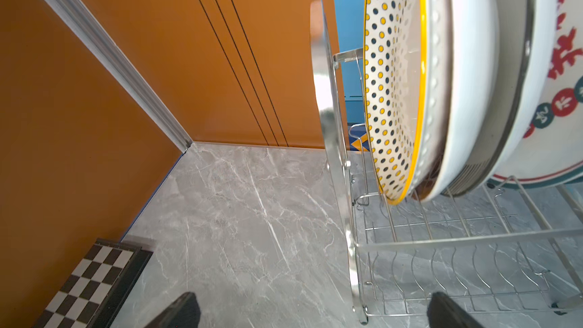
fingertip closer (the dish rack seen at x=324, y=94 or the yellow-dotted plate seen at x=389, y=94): The dish rack.
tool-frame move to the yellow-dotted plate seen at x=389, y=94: 3.3 inches right, 1.9 inches up and 8.5 inches forward.
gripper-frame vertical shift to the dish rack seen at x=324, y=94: 2.5 inches up.
